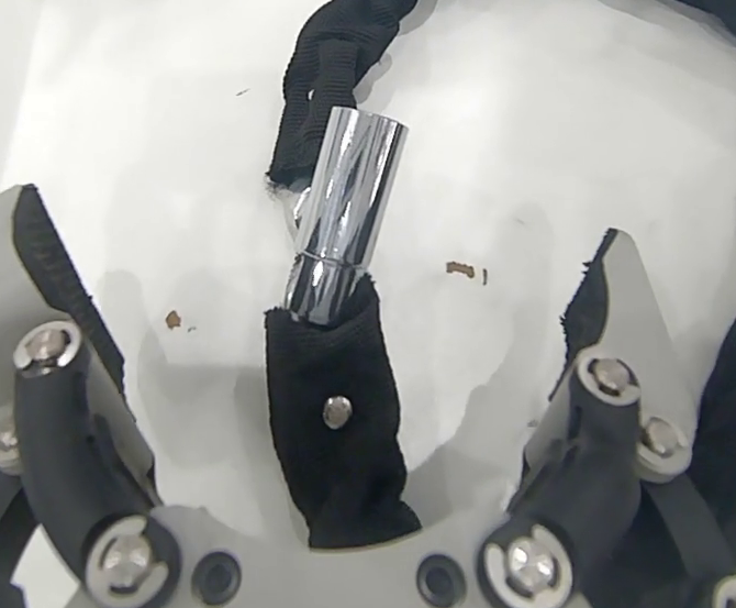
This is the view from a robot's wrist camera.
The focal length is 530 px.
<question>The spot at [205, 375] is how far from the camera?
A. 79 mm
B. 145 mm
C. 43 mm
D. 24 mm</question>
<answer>B</answer>
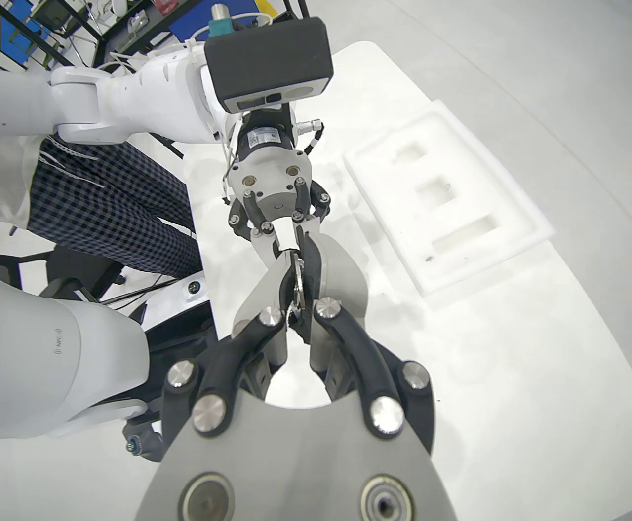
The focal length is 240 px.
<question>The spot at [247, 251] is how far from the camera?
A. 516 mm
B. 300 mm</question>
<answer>A</answer>
